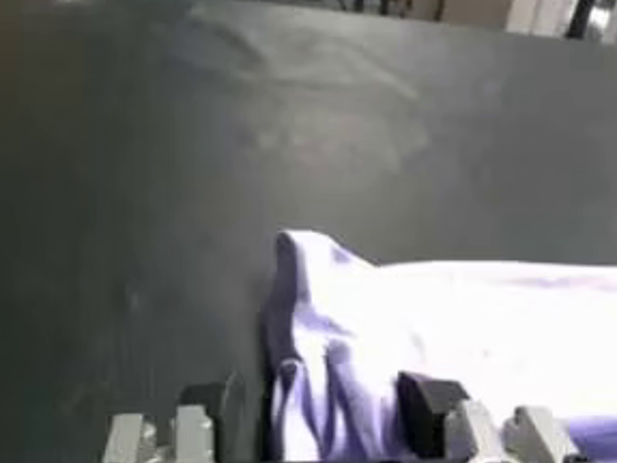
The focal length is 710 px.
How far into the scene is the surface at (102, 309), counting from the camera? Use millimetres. Approximately 264 millimetres
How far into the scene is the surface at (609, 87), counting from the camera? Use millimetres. Approximately 536 millimetres
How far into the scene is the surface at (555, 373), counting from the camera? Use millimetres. Approximately 268 millimetres
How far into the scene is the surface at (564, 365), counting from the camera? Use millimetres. Approximately 271 millimetres
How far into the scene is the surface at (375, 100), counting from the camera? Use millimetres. Approximately 455 millimetres
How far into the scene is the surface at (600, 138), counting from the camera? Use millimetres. Approximately 455 millimetres
